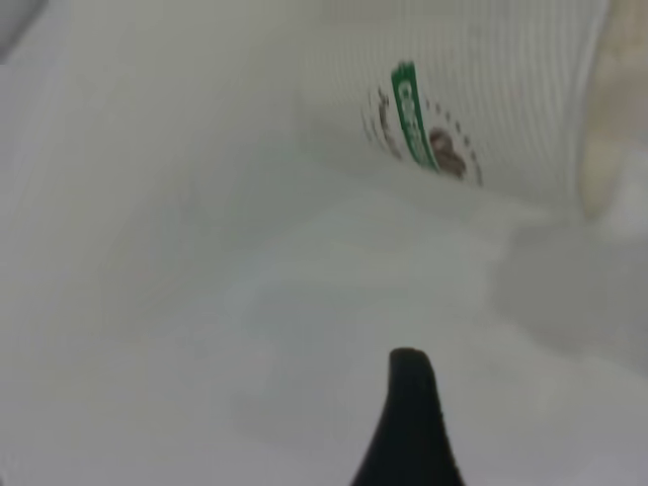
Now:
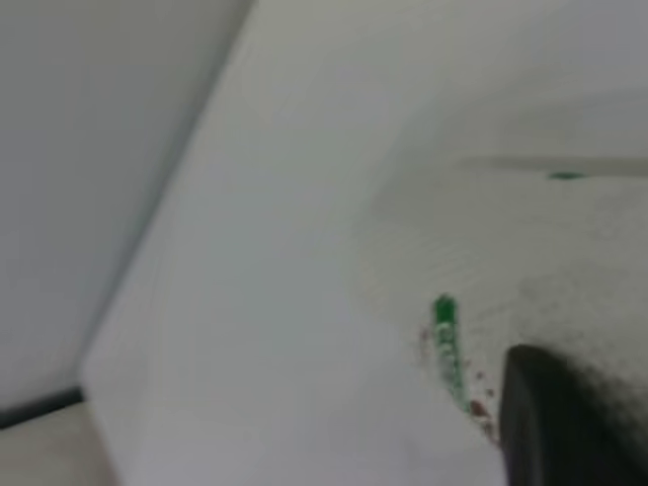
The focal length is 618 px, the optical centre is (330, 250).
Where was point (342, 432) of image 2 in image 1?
[216, 241]
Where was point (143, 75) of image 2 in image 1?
out of view
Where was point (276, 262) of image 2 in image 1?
[169, 89]
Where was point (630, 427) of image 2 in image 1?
on the gripper
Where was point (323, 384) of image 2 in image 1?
[202, 200]
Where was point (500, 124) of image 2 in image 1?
out of view
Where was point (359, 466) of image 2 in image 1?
[228, 268]
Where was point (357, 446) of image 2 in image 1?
[229, 251]
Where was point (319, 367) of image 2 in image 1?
[200, 185]
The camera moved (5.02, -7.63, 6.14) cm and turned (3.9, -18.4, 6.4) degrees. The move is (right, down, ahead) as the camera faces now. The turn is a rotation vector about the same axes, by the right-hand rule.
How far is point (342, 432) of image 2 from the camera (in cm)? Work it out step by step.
In image 1: (216, 241)
Lens distortion: small
Corrected for the turn = (216, 241) rotated by (-3.9, 18.4, -6.4) degrees = (418, 285)
Parallax in y = 285 - 432 = -147 px
Pixels from centre = 285 - 250 = 35 px
Depth = (focal length * move down - pixels from centre * move ahead) / parallax = (618 * (-7.63) - 35 * 6.14) / (-147) = (-4715.34 - 214.9) / (-147) = -4930.24 / (-147) = 33.5 cm
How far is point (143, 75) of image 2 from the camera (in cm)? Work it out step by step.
In image 1: out of view, so can't triangulate
Depth ≈ 34.2 cm
